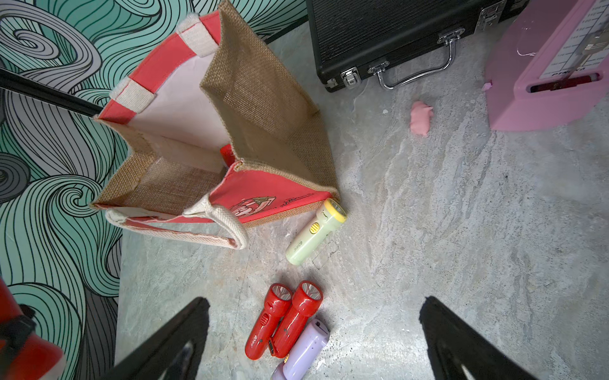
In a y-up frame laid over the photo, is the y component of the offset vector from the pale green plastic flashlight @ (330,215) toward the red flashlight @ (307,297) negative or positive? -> negative
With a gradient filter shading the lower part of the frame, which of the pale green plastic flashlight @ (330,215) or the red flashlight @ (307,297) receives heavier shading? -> the red flashlight
